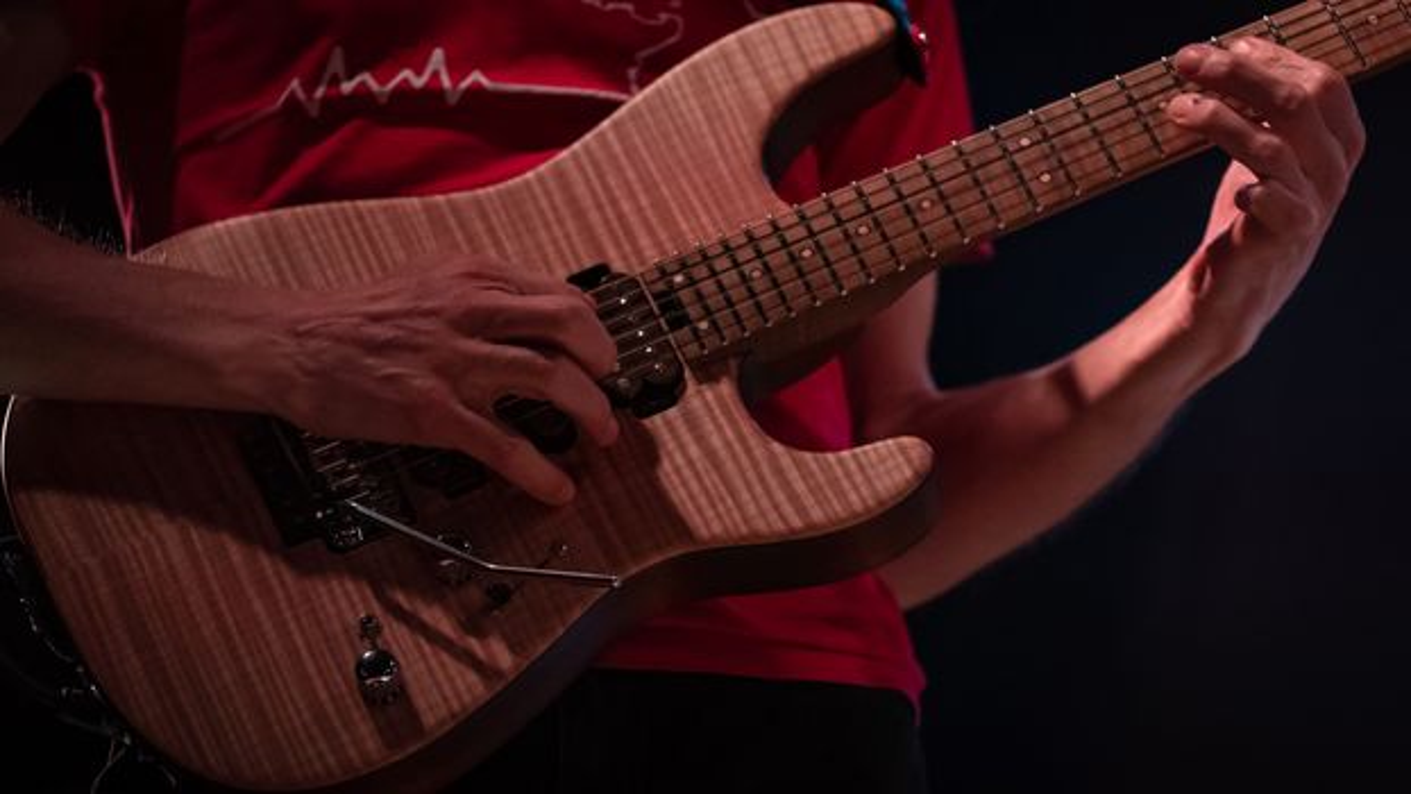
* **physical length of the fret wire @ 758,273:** 5 cm.
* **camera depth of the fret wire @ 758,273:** 125 cm.
